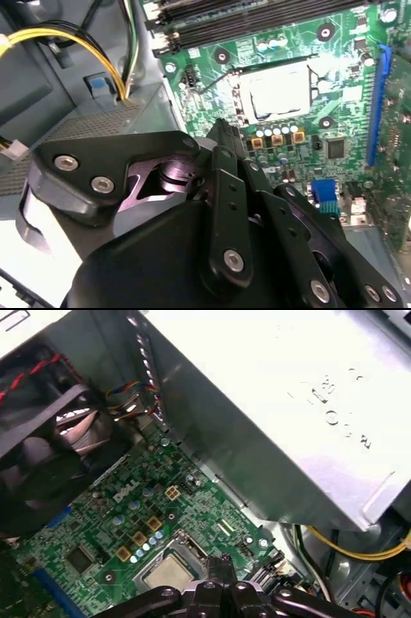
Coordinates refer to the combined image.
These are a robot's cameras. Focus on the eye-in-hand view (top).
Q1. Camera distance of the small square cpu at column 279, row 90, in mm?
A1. 201

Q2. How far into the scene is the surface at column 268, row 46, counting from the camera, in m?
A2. 0.190

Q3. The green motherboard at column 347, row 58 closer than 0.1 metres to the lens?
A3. Nope.

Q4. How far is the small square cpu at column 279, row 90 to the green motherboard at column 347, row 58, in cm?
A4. 5.3

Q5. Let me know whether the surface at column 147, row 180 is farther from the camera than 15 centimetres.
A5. Nope.

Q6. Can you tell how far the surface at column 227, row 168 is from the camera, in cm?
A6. 10.9

